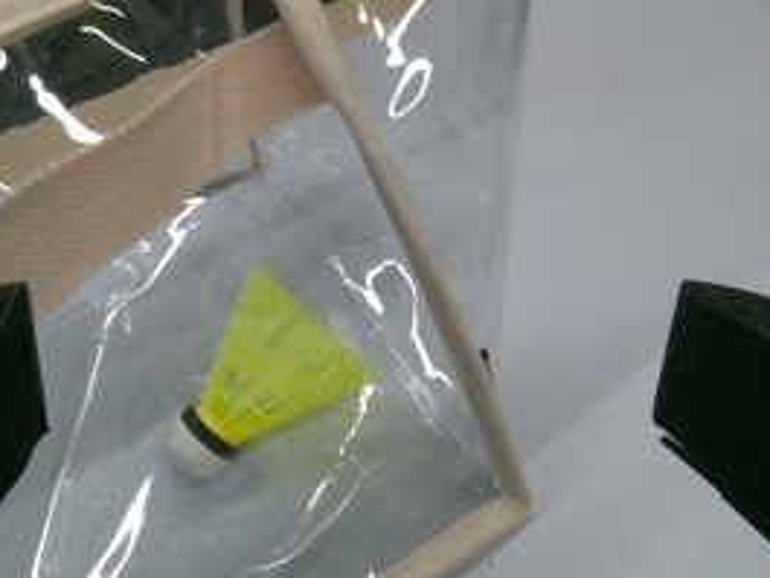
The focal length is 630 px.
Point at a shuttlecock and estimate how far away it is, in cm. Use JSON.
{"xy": [271, 370], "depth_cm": 24.1}
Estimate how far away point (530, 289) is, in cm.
29.8
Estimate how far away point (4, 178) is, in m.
0.40
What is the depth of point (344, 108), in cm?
16.6
